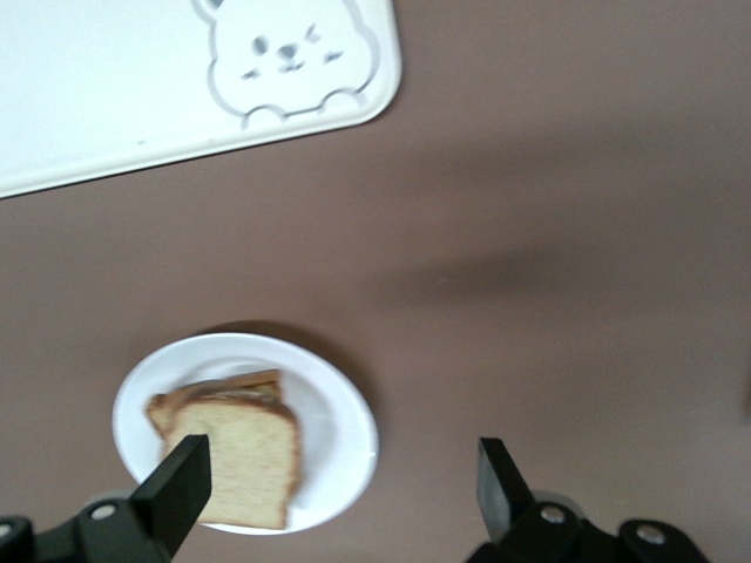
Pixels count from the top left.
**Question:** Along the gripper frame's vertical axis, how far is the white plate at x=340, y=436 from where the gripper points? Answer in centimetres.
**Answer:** 10.7 centimetres down

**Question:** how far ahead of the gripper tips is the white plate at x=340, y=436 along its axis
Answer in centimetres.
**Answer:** 23.7 centimetres

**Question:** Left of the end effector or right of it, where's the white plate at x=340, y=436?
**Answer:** left

